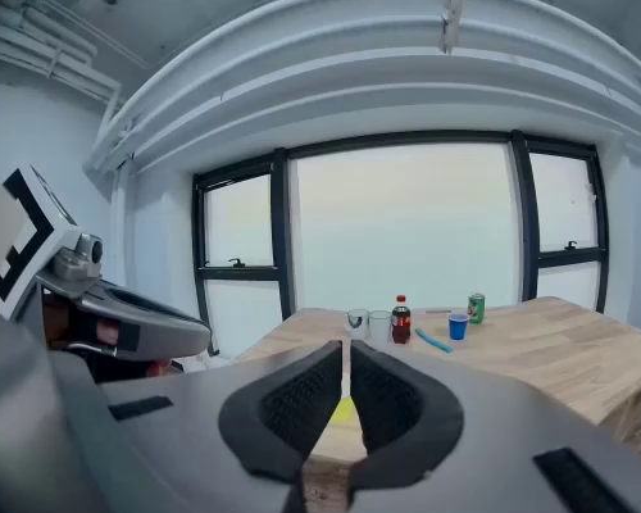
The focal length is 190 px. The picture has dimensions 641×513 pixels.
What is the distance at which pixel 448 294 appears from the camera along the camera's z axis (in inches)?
42.76

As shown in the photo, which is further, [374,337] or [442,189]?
[442,189]

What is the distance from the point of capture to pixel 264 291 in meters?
1.441

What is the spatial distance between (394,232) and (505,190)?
2.766 ft

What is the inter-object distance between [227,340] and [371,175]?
71.96 inches

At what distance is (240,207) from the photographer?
4.869 ft

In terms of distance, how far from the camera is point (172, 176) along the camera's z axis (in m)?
1.358

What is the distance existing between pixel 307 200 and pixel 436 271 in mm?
995

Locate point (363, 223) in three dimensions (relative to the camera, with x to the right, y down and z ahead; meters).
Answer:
(0.277, -0.212, 1.219)

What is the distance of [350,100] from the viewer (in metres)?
0.851

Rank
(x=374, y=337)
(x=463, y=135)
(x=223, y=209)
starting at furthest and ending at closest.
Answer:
1. (x=223, y=209)
2. (x=463, y=135)
3. (x=374, y=337)

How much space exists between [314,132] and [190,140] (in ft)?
3.190

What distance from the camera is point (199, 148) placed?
46.40 inches

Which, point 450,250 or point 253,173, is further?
point 253,173

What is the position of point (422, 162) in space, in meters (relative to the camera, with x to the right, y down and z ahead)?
(0.654, -0.617, 1.068)

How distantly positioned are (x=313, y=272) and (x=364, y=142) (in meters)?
0.945

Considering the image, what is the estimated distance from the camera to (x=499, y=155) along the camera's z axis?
0.884 m

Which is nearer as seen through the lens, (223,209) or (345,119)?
(345,119)

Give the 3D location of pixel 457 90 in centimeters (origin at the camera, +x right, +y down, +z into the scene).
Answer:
(70.4, -89.2, 67.0)

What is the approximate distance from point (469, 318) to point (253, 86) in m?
1.568

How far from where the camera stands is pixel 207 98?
2.857ft

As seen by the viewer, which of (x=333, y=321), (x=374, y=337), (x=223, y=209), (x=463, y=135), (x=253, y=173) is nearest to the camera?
(x=374, y=337)

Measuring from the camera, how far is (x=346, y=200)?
1241 millimetres
